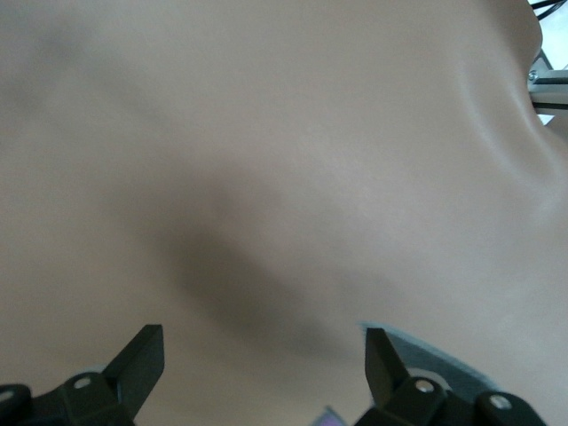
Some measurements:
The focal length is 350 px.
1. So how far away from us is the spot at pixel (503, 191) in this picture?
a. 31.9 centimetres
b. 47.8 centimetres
b.
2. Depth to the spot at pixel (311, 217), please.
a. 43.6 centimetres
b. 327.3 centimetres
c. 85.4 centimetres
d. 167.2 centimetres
a.
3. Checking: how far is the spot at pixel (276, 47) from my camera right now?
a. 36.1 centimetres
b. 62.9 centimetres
a.
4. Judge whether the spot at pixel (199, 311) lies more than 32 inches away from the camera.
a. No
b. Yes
a.
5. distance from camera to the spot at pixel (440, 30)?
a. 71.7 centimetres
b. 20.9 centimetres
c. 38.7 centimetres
c.
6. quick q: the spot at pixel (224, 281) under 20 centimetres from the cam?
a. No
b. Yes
a.
